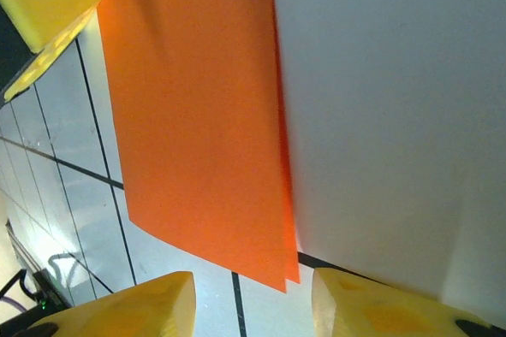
### The creased orange sheet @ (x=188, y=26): how far above or below the gripper axis, as the wrist camera sees it (millimetres)? Just the number. Positive means down.
-63

### how far till the fingertips are even with the creased orange sheet
(in millimetres) Just the number.
44

### I need to center on the creased orange sheet. Shift left or right?
left

